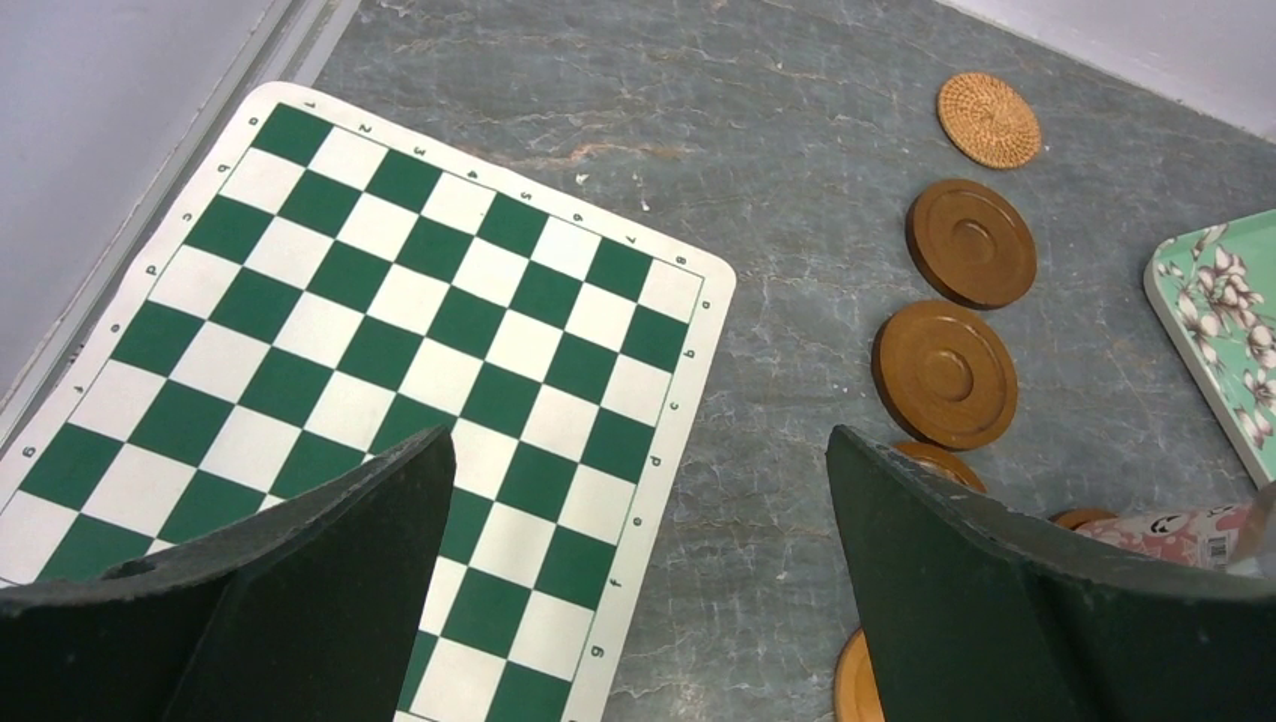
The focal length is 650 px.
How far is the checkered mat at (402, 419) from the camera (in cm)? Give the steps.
Physical size ≈ 32.5 cm
Edges: (102, 316), (663, 509)
Apparent size = √((663 - 102)² + (509 - 316)²) = 593 px
Distance from the camera = focal length · physical size / apparent size = 650 · 32.5 / 593 = 35.6 cm
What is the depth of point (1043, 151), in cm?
56.7
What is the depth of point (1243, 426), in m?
0.50
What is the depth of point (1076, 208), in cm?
55.3
